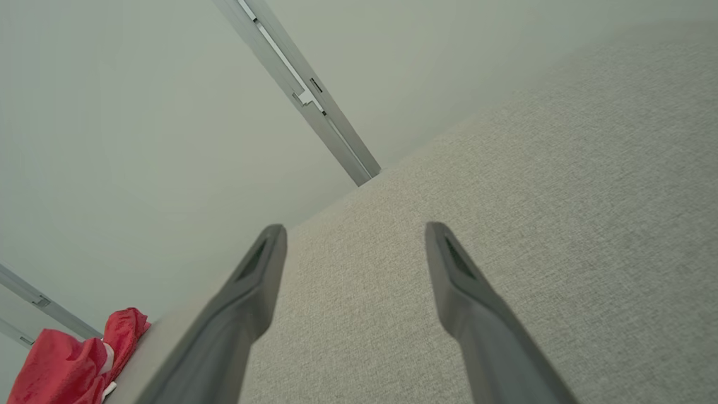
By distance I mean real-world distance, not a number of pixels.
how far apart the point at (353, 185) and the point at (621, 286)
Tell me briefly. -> Straight line: 605 mm.
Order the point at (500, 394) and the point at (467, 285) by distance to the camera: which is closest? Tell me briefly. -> The point at (500, 394), by the look of it.
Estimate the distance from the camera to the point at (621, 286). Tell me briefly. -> 200 mm.
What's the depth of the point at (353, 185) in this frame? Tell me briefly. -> The camera is 778 mm from the point at (353, 185).
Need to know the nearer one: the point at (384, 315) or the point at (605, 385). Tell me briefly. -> The point at (605, 385), I think.
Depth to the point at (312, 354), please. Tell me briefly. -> 287 mm.
